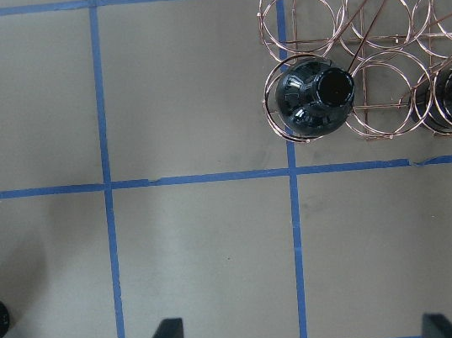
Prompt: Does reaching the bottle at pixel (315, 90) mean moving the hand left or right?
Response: Right

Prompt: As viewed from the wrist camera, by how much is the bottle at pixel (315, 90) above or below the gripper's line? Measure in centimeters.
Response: Up by 10.6 centimetres

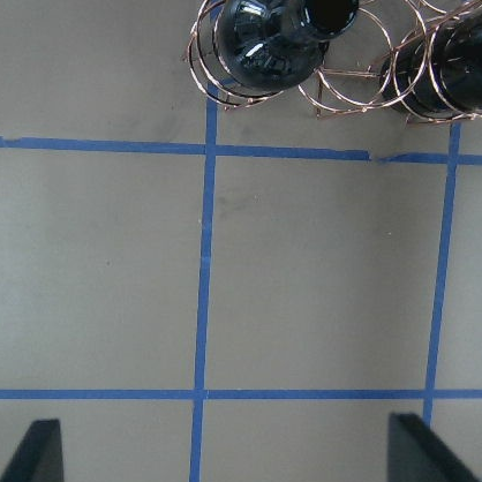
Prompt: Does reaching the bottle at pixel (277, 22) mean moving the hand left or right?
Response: Right

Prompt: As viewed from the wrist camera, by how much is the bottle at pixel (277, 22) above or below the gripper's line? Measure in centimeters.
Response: Up by 15.8 centimetres

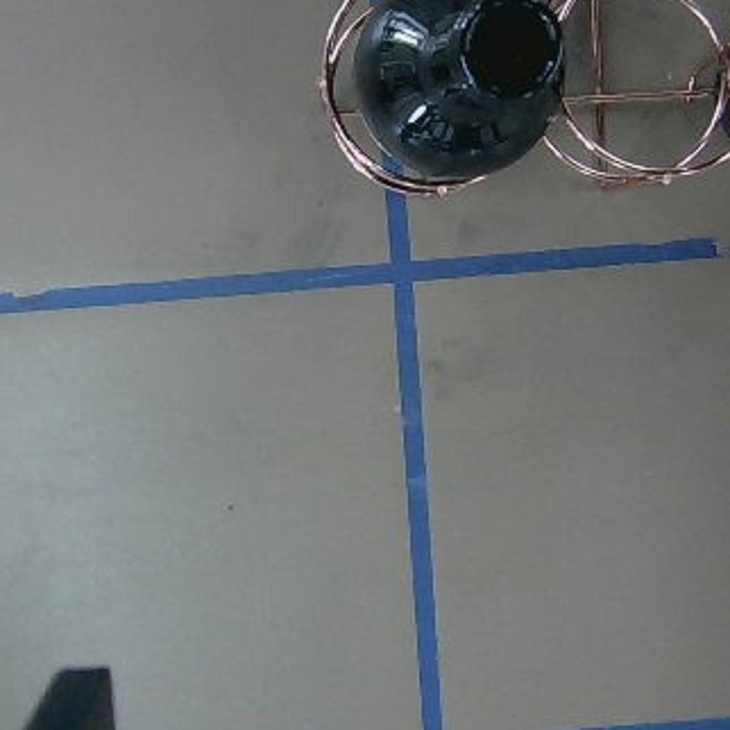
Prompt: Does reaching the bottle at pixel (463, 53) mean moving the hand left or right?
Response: Right

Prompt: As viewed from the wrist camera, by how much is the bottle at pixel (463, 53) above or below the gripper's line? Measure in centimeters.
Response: Up by 10.6 centimetres

